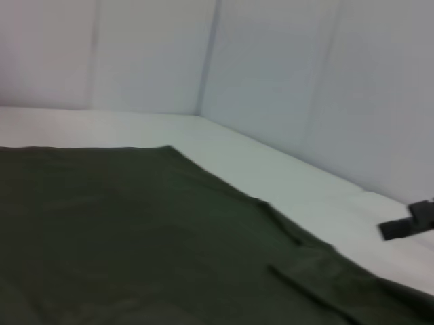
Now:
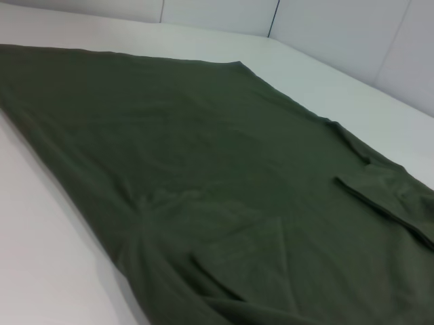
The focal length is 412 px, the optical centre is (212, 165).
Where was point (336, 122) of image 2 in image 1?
[267, 202]
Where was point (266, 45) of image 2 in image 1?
[195, 124]
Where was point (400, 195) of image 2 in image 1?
[332, 278]
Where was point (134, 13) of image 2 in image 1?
[61, 101]
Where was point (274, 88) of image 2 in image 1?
[206, 170]
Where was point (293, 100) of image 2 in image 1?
[224, 182]
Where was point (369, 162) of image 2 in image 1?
[300, 243]
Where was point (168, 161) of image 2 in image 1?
[94, 270]
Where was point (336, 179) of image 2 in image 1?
[269, 267]
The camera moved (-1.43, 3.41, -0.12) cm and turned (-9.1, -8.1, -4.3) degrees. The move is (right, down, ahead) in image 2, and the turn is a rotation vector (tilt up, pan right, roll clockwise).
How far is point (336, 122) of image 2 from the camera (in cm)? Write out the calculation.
Match in image 1: (267, 202)
Lens distortion: small
Corrected for the turn = (267, 202) rotated by (9.1, 8.1, 4.3) degrees = (327, 143)
Shift in y = 143 - 122 = 21 px
Pixels from centre = 143 - 165 = -22 px
Depth = (focal length * move down - pixels from centre * move ahead) / shift = (412 * 3.41 - (-22) * (-0.12)) / 21 = (1404.92 - 2.64) / 21 = 1402.28 / 21 = 66.8 cm
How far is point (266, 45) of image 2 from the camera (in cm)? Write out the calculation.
Match in image 1: (195, 124)
Lens distortion: small
Corrected for the turn = (195, 124) rotated by (9.1, 8.1, 4.3) degrees = (260, 57)
Shift in y = 57 - 45 = 12 px
Pixels from centre = 57 - 165 = -108 px
Depth = (focal length * move down - pixels from centre * move ahead) / shift = (412 * 3.41 - (-108) * (-0.12)) / 12 = (1404.92 - 12.96) / 12 = 1391.96 / 12 = 116.0 cm
